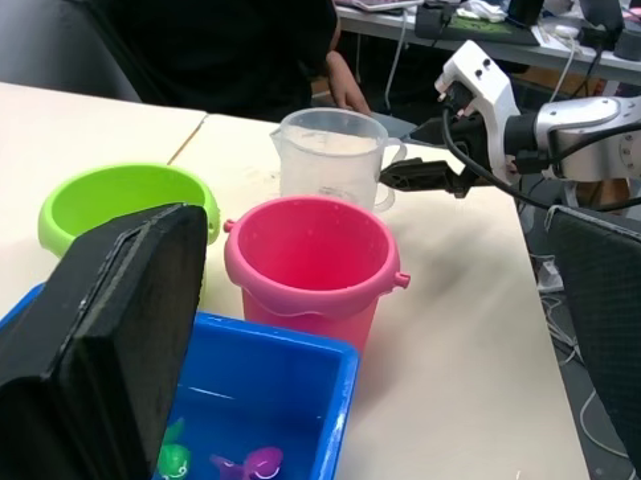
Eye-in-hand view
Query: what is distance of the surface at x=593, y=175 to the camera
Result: 357 mm
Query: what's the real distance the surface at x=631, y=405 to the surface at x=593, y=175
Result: 330 mm
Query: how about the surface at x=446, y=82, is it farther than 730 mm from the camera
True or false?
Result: False
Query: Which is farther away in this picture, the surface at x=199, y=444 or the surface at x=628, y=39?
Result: The surface at x=628, y=39
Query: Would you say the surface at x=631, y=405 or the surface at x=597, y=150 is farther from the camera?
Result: The surface at x=597, y=150
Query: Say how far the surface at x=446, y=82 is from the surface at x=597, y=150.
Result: 117 mm
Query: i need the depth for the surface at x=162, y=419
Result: 76 mm
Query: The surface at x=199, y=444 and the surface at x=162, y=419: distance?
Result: 223 mm
